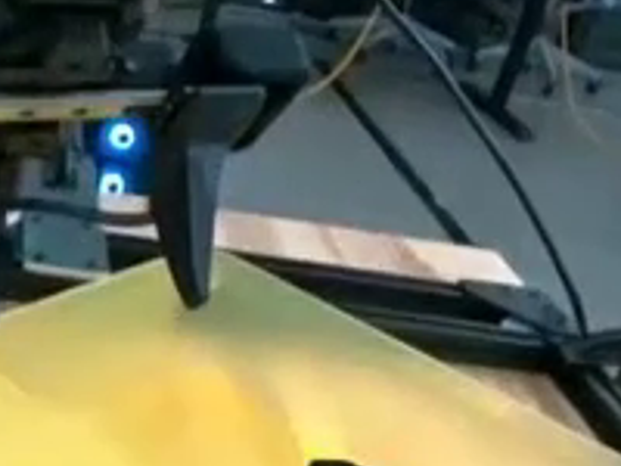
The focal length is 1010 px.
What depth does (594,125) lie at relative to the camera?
5.181 meters

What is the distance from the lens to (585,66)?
547.8cm

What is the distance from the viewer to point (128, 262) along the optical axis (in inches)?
24.09

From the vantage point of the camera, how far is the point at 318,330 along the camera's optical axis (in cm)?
51.4

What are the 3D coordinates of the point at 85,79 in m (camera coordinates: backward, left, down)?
(-0.353, 0.078, -0.054)

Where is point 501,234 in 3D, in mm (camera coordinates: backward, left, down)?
(-3489, -579, 15)

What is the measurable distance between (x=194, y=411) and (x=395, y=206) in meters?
3.056

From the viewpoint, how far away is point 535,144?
4666 millimetres

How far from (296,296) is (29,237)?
0.171 metres

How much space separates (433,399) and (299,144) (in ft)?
11.201

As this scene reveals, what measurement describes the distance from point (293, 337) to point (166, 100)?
18.1 cm

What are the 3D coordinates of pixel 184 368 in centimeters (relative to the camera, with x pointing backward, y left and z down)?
(-54.0, 6.7, 7.1)

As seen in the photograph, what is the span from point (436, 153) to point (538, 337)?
3.424m

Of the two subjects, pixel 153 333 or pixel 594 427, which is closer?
pixel 153 333

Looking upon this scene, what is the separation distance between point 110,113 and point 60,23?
45 millimetres

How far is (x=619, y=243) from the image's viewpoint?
12.419ft

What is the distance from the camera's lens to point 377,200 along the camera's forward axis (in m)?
3.533

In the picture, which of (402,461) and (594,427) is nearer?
(402,461)

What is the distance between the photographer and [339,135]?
13.481ft

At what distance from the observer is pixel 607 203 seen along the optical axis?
13.662 ft
